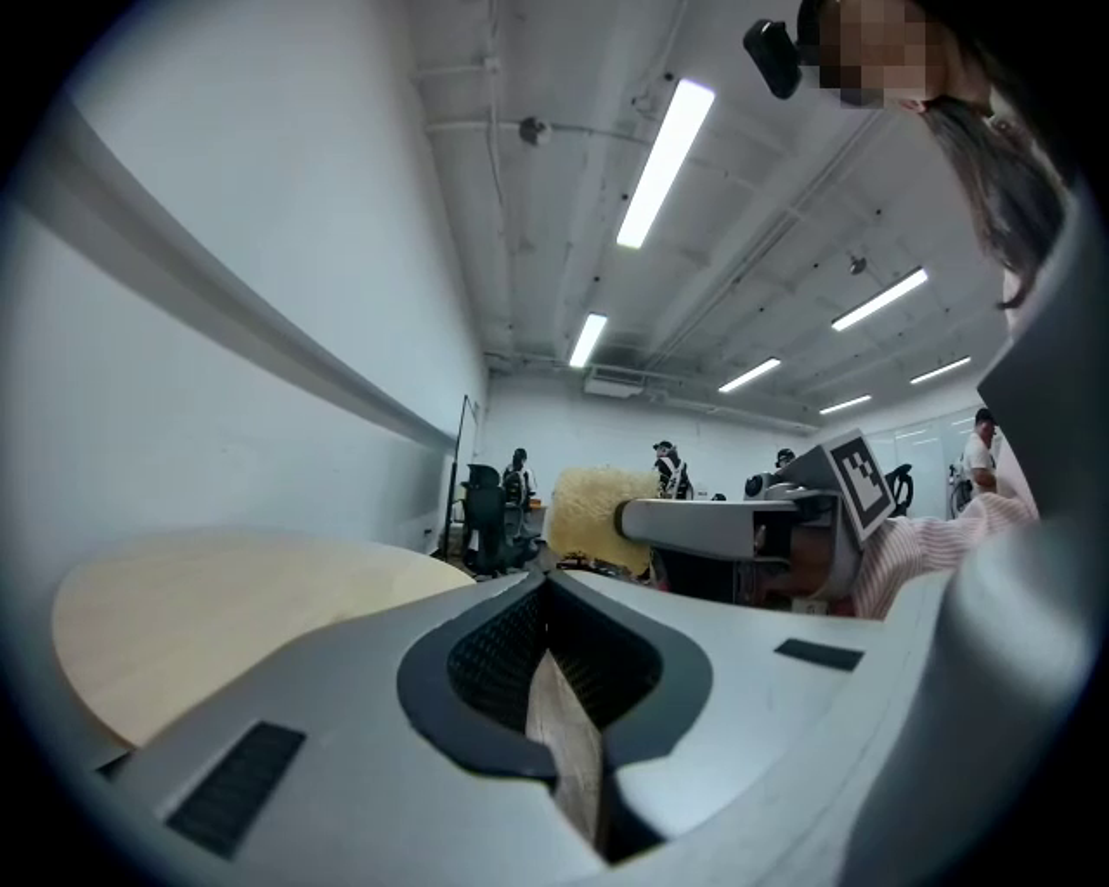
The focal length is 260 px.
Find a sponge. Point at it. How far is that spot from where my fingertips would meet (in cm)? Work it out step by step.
Where the fingertips would meet: pixel (569, 562), depth: about 11.0 cm
Sponge: pixel (598, 518), depth: about 16.0 cm
Ahead = object depth - fingertip depth = 16.0 - 11.0 = 5.0 cm
Right of the fingertips: about 2.2 cm
Down from the fingertips: about -0.5 cm
Distance = sqrt(ahead^2 + right^2 + down^2) = sqrt(5.0^2 + 2.2^2 + (-0.5)^2) = 5.5 cm
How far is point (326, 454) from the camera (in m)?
1.056
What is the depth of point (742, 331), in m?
3.150
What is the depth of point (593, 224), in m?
1.935
